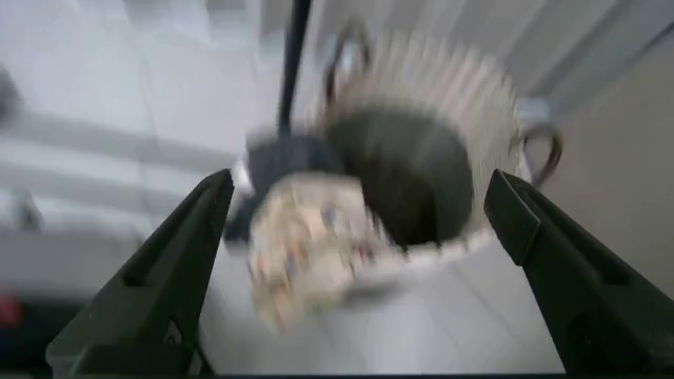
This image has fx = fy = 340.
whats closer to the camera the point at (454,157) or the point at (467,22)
the point at (454,157)

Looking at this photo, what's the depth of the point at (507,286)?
92.3 cm

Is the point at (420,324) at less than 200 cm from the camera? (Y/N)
Y

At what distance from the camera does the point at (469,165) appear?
67.4 cm

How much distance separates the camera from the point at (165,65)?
102.9 cm

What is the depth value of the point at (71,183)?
77.8 cm

